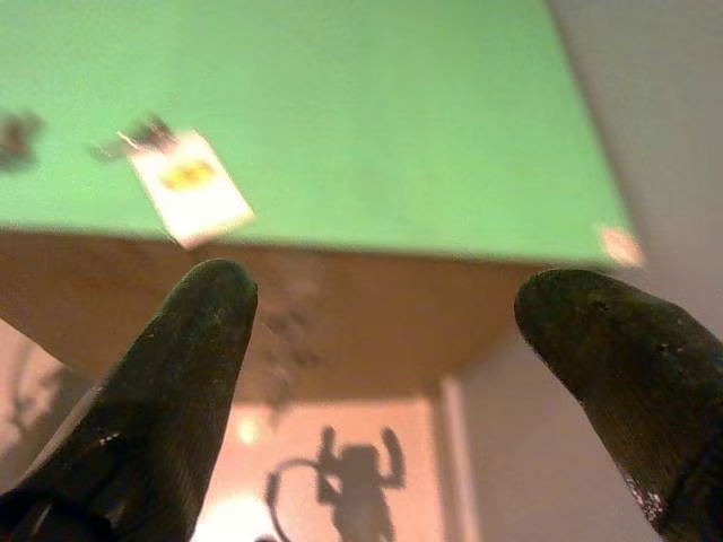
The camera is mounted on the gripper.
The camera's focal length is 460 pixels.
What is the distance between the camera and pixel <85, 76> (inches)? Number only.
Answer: 13.1
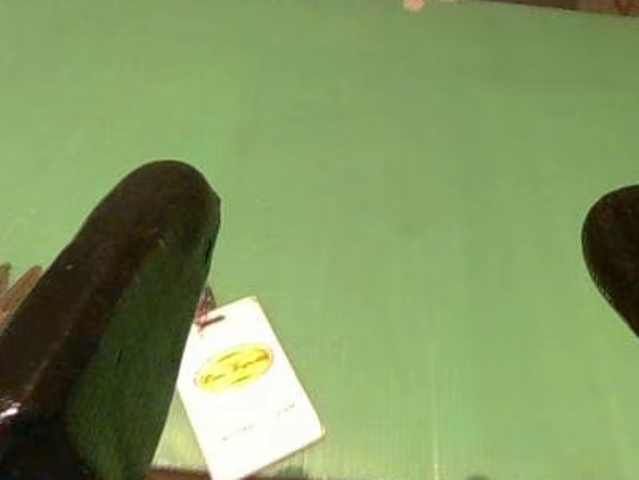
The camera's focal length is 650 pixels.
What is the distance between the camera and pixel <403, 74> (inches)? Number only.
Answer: 19.1
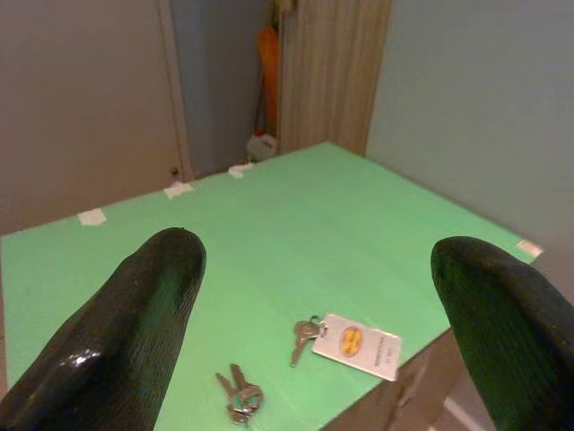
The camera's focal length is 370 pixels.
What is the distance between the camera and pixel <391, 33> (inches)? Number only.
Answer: 24.9
